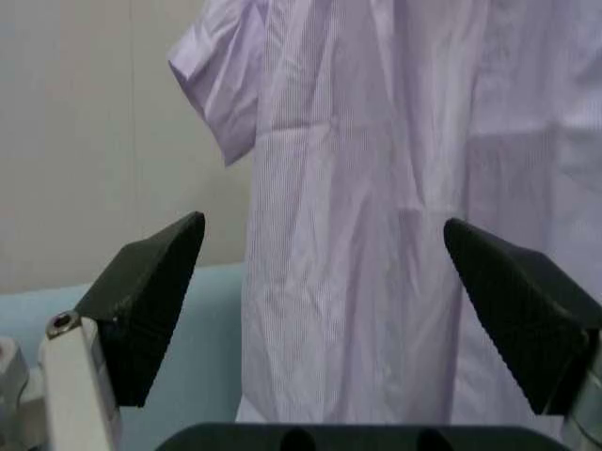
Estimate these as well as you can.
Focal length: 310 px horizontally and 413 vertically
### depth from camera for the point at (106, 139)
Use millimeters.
511 millimeters

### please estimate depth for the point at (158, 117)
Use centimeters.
53.9 centimeters

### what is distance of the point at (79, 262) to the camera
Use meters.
0.505 meters

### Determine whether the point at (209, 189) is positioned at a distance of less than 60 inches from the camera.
yes

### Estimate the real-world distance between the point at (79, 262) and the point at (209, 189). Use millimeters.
236 millimeters

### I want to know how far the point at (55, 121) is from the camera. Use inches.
20.5 inches

